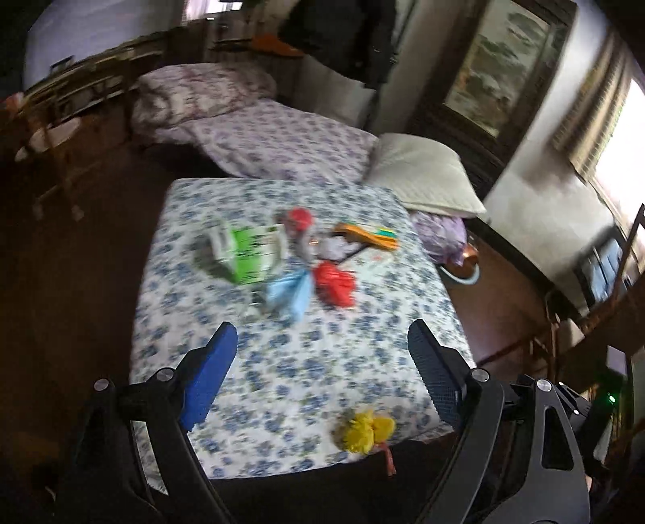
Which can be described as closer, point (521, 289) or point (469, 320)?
point (469, 320)

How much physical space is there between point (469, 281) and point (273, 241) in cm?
102.5

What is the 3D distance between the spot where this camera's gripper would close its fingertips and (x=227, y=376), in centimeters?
18.5

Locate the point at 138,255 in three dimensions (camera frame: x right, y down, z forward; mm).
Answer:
(-782, -13, 840)

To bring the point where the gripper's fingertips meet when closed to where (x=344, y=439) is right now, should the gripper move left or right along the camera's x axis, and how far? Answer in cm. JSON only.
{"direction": "right", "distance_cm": 2.4}

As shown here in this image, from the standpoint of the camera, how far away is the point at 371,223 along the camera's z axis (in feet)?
1.564

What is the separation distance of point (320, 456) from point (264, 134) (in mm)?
1172

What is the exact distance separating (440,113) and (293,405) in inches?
55.40

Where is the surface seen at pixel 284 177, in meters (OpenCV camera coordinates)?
(-0.127, -0.267, 0.785)

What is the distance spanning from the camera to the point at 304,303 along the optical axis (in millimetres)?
295

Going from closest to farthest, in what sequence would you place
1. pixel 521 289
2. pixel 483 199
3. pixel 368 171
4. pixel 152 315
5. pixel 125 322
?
pixel 152 315 < pixel 125 322 < pixel 368 171 < pixel 483 199 < pixel 521 289

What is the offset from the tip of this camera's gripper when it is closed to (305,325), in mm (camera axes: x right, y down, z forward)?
(-22, 51, 180)

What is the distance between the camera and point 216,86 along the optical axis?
3.255 feet

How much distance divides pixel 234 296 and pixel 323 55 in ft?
3.602

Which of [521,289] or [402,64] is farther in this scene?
[521,289]

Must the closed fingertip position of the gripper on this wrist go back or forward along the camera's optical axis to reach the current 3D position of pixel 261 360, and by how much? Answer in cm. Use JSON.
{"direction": "forward", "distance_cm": 13.7}

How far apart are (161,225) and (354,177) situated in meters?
0.706

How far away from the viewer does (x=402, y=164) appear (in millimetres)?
836

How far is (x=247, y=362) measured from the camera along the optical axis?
0.858ft

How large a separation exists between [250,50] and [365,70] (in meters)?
0.957

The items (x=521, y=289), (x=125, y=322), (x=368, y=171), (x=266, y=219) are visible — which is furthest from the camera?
(x=521, y=289)

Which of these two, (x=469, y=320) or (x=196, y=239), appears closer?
(x=196, y=239)

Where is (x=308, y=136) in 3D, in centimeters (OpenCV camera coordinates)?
(-6.8, -60.1, 112.0)

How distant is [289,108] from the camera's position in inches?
50.48

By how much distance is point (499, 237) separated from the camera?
1.467 meters

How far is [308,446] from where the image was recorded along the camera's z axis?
21.5 centimetres

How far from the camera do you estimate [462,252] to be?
2.104ft
